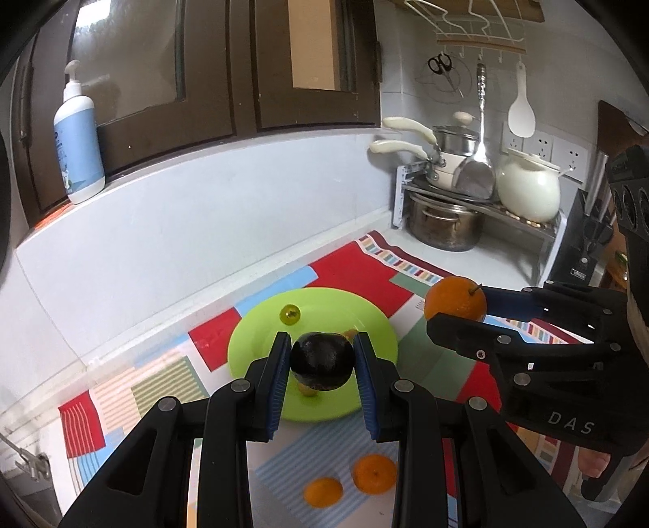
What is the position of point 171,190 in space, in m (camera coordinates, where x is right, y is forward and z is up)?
(-0.188, 0.260, 0.107)

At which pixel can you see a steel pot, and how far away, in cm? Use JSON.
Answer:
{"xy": [444, 226], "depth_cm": 49.5}

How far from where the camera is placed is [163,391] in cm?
26.2

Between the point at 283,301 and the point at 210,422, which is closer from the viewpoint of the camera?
the point at 210,422

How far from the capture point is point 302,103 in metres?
0.394

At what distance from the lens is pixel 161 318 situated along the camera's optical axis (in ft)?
1.020

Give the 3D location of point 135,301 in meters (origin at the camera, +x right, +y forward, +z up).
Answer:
(-0.258, 0.274, -0.035)

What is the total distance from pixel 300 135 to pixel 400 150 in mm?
214

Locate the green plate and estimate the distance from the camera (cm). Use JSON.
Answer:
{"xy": [377, 329], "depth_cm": 33.1}

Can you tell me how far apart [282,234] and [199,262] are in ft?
0.494

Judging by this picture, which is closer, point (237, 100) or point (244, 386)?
point (244, 386)

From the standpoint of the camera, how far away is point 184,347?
318 millimetres

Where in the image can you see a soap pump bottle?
[79, 146]

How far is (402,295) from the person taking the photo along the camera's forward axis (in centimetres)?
41.0

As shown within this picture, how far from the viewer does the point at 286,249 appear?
1.436 feet

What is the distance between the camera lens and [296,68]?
35.2 centimetres

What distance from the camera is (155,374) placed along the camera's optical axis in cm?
27.9

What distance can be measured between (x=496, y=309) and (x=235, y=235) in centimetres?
34.1

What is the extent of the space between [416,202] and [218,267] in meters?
0.438
